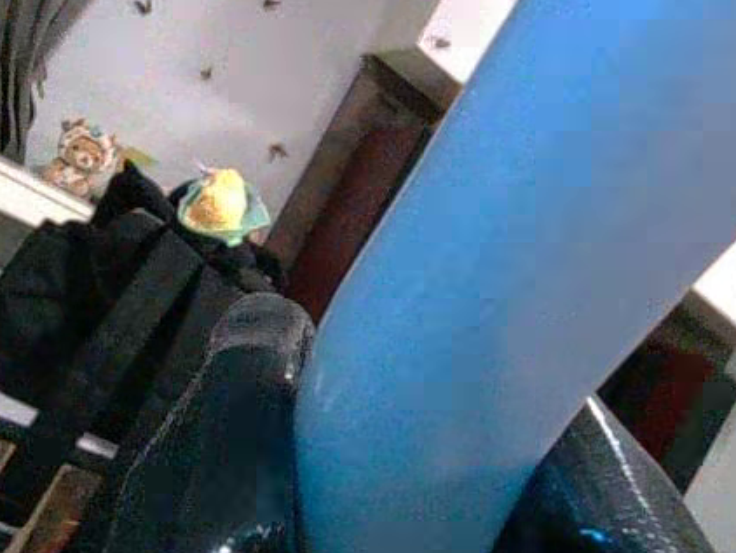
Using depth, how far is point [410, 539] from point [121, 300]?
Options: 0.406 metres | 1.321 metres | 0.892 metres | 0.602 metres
0.602 metres
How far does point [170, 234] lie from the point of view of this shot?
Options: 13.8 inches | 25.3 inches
25.3 inches
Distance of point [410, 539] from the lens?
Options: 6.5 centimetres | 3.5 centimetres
6.5 centimetres
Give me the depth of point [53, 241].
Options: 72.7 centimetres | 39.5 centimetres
72.7 centimetres
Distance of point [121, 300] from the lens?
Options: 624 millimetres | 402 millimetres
624 millimetres
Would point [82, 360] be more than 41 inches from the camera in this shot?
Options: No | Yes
No
